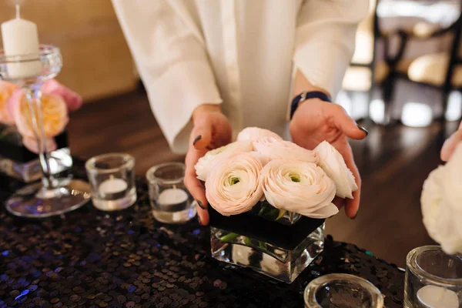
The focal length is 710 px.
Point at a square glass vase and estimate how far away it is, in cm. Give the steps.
Pixel: (267, 242)
Endpoints: (210, 236), (323, 248)
Apparent size = √((323 - 210)² + (248 - 236)²) = 114 px
Physical size ≈ 12.2 cm
Distance = focal length × physical size / apparent size = 710 × 12.2 / 114 = 76.0 cm
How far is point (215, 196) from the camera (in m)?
0.735
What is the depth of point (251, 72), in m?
1.034
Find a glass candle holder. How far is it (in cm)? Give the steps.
Pixel: (169, 193)
Endpoints: (161, 164), (179, 222)
Apparent size = √((179 - 161)² + (222 - 164)²) = 61 px
Physical size ≈ 7.7 cm
Distance = focal length × physical size / apparent size = 710 × 7.7 / 61 = 89.6 cm
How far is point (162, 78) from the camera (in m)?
1.019
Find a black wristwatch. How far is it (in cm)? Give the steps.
Pixel: (307, 97)
Endpoints: (290, 105), (325, 93)
Apparent size = √((325 - 290)² + (105 - 93)²) = 37 px
Physical size ≈ 4.7 cm
Distance = focal length × physical size / apparent size = 710 × 4.7 / 37 = 90.2 cm
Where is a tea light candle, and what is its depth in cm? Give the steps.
Pixel: (172, 196)
Endpoints: (157, 199), (187, 195)
Apparent size = √((187 - 157)² + (199 - 195)²) = 30 px
Physical size ≈ 3.8 cm
Distance = focal length × physical size / apparent size = 710 × 3.8 / 30 = 89.9 cm
